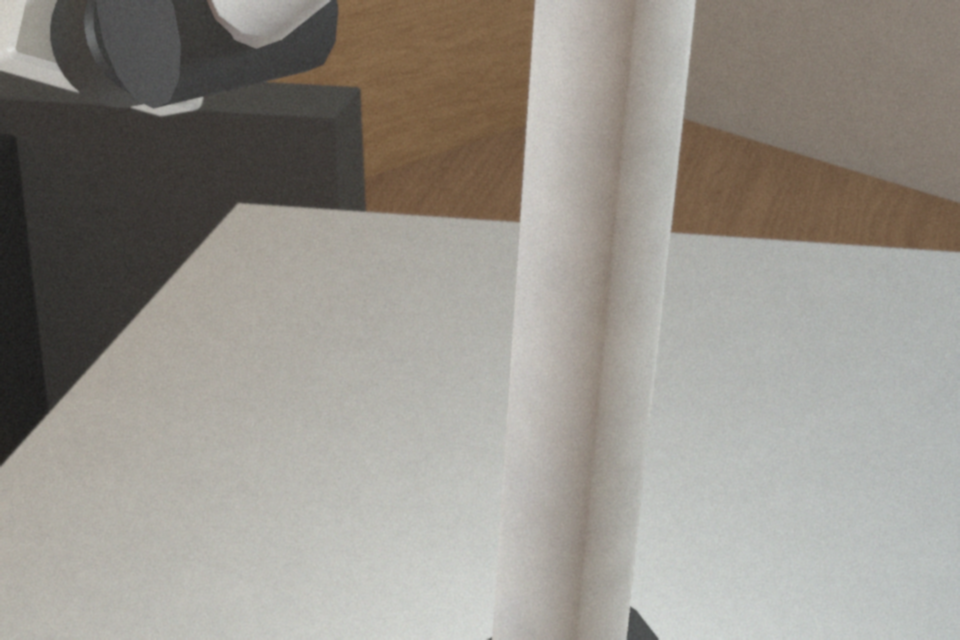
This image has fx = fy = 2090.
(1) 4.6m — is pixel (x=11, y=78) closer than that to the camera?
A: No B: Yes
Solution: B
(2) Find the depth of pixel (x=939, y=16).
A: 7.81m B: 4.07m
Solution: B
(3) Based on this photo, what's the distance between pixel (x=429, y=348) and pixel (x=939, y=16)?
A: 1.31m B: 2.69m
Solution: B
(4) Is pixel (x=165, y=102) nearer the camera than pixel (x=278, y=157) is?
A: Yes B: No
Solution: A
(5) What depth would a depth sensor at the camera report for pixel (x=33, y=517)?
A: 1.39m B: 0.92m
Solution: A
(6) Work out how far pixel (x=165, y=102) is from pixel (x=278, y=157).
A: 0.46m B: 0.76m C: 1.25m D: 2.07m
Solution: D
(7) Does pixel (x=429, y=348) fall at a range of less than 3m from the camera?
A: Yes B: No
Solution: A
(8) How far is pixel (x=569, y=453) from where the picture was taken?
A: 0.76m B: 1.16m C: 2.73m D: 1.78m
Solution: A
